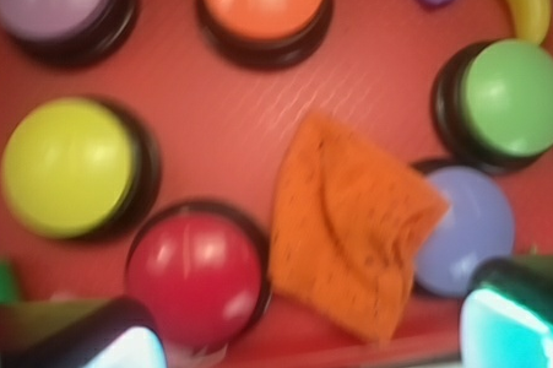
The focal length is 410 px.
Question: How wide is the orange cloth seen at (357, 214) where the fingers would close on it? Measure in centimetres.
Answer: 8.5 centimetres wide.

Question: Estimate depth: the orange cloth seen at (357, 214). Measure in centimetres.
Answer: About 21.6 centimetres from the camera.

